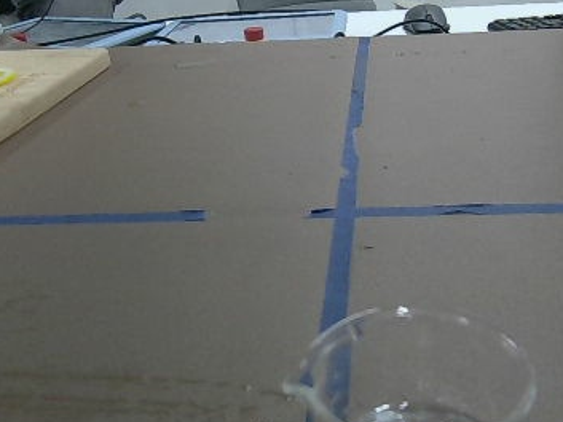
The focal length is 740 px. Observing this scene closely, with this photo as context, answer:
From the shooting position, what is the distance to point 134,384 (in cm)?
26.2

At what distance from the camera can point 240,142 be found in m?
0.479

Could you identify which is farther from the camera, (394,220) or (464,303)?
(394,220)

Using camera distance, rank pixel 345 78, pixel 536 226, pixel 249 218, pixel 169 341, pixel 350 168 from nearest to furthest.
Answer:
pixel 169 341 < pixel 536 226 < pixel 249 218 < pixel 350 168 < pixel 345 78

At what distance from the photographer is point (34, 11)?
1562mm

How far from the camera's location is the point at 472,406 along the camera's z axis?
9.30 inches

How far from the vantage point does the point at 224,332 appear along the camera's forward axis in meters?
0.286

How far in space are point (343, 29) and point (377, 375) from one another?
0.928 m

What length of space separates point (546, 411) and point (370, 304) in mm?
84

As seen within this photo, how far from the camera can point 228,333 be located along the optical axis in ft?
0.934

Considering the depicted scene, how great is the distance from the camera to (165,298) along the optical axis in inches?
12.32

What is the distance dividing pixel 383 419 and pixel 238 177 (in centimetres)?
21.7

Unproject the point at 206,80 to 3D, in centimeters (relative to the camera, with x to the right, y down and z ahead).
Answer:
(-6.3, -11.0, 62.2)

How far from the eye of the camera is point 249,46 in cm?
72.3

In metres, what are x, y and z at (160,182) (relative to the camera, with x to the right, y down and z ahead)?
(-0.069, -0.017, 0.427)

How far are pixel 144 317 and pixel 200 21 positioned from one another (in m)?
1.007

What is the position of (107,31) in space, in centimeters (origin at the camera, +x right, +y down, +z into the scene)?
(-28.1, -29.3, 120.7)

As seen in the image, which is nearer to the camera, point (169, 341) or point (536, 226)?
point (169, 341)

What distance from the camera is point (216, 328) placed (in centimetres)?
28.9

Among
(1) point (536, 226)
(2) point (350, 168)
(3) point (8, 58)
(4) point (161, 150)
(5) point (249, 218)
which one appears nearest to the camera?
(1) point (536, 226)

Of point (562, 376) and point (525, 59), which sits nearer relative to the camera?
point (562, 376)

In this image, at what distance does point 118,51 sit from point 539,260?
540 millimetres

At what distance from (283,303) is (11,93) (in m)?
0.348
